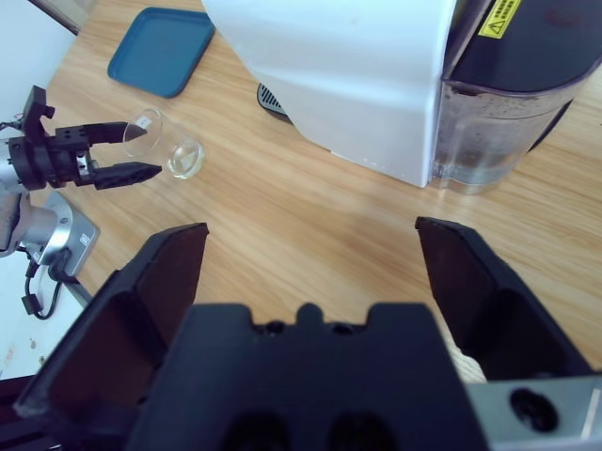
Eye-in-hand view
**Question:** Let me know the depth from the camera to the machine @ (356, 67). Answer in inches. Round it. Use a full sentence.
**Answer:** From the lens, the machine @ (356, 67) is about 7 inches away.

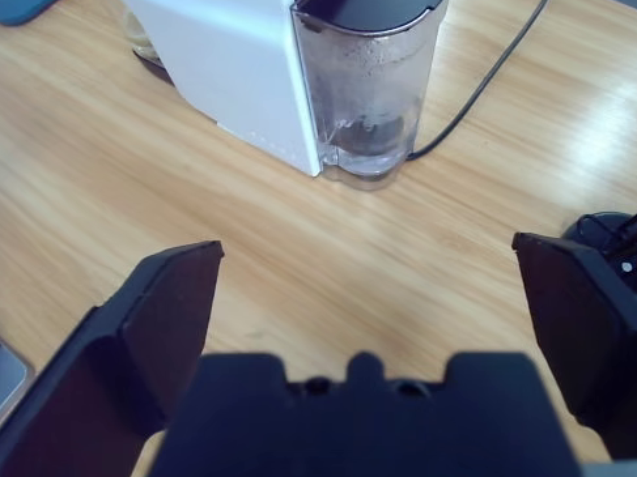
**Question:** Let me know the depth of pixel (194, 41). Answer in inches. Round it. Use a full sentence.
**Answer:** From the lens, pixel (194, 41) is about 13 inches away.

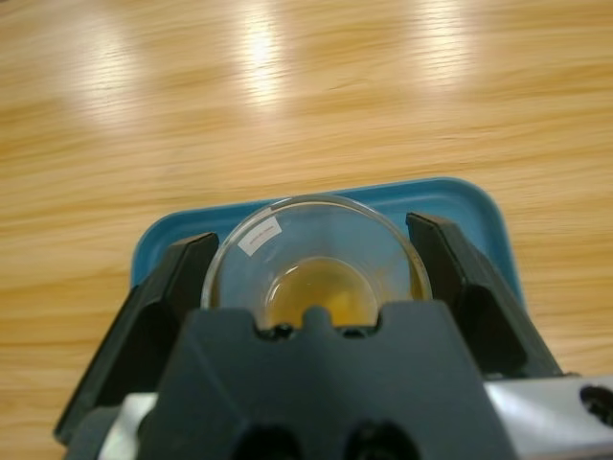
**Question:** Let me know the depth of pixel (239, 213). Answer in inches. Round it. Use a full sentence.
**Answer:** From the lens, pixel (239, 213) is about 8 inches away.

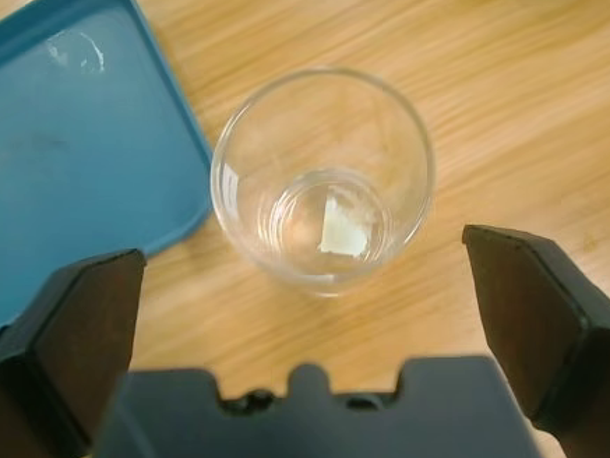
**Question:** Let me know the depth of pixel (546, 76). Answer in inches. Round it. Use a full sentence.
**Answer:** From the lens, pixel (546, 76) is about 9 inches away.

